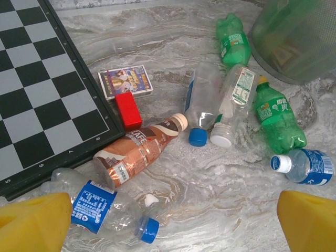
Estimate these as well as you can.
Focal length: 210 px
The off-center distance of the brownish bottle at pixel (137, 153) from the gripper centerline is 1.9 inches to the left.
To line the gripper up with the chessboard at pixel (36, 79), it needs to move 8.3 inches to the left.
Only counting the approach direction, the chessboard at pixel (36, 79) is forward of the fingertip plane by 9.7 inches.
